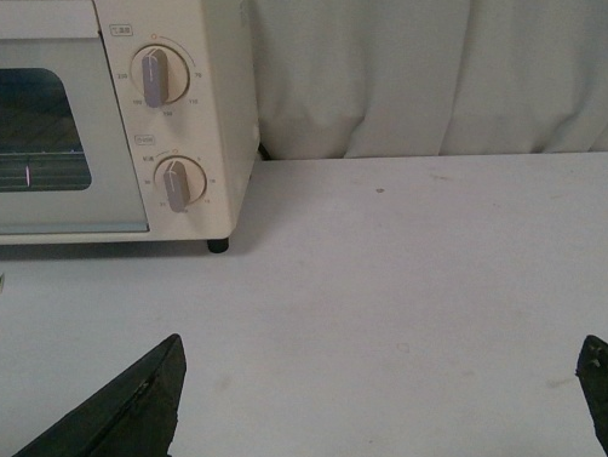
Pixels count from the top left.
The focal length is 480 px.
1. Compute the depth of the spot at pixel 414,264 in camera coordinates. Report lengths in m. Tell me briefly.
Roughly 0.385 metres.
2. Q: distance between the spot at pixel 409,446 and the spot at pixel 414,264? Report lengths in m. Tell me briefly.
0.168 metres
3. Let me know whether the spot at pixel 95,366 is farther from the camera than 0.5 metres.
no
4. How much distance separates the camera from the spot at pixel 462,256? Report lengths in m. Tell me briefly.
About 0.393 metres.
